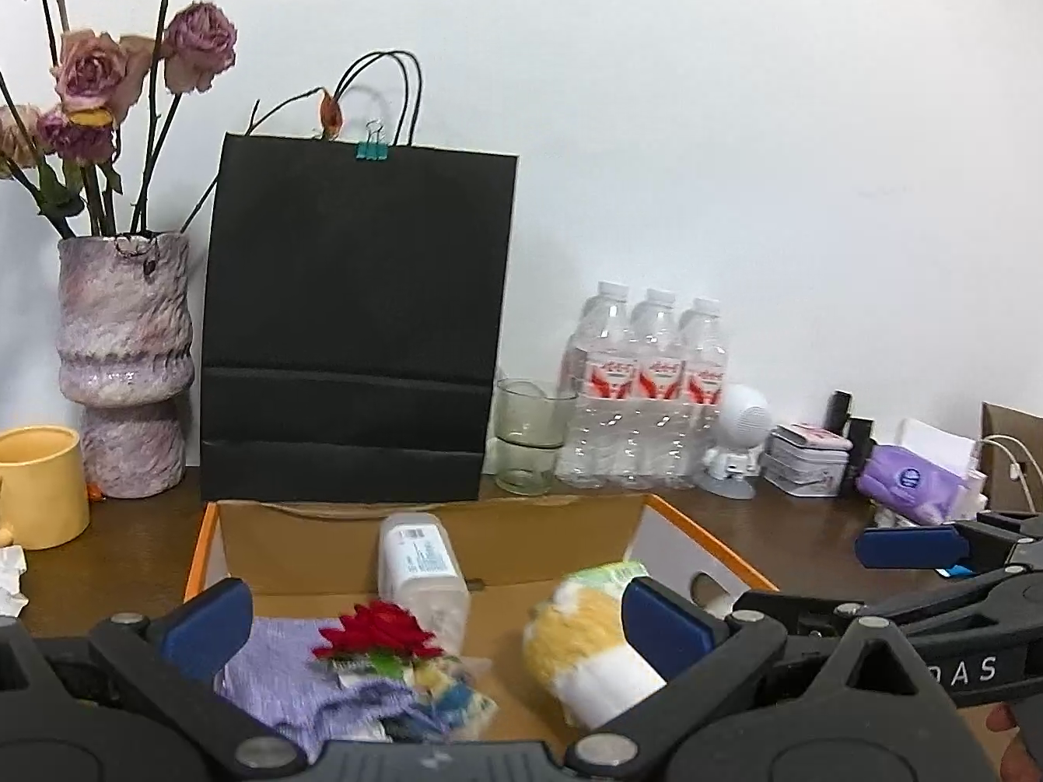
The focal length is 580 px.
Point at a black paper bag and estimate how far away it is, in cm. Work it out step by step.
Location: (352, 313)
Opposite edges: (205, 315), (497, 336)
Span in pixels = sqrt((497 - 205)^2 + (336 - 315)^2) = 293 px
Physical span ≈ 24.6 cm
Depth = focal length * physical span / span in pixels = 580 * 24.6 / 293 = 48.7 cm
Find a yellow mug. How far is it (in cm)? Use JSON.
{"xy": [33, 485], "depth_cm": 36.3}
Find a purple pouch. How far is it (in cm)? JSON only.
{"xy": [897, 478], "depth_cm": 53.5}
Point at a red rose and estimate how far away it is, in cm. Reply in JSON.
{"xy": [383, 625], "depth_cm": 27.4}
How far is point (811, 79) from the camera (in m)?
0.548
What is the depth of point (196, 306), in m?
0.514
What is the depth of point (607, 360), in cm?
57.9
